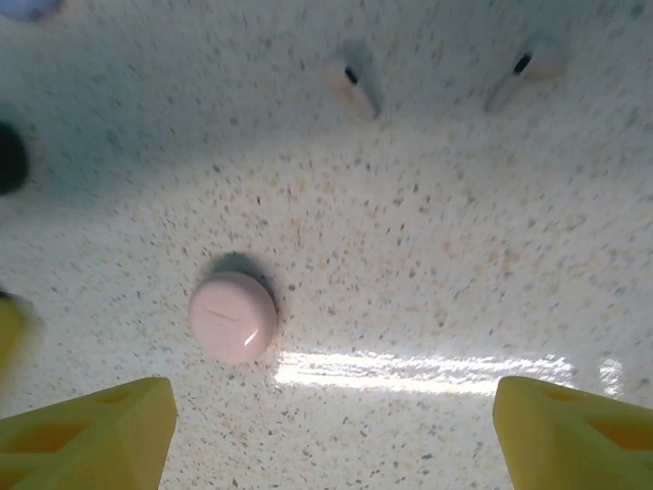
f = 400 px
Determine the axial distance between the fingertips and the pale pink charging case at (232, 311).

0.098 m

I'm the arm. In my wrist camera, how far is the earbud at (345, 79) above or below where I'm pointing?

up by 0.062 m

Please estimate how far the earbud at (345, 79) lies ahead of the gripper tips along its pointing axis.

0.117 m

How far left or right should I steer the arm to line up with the earbud at (345, 79)?

right by 0.006 m

How far left or right of the fingertips is the pale pink charging case at (232, 311)?

left by 0.050 m

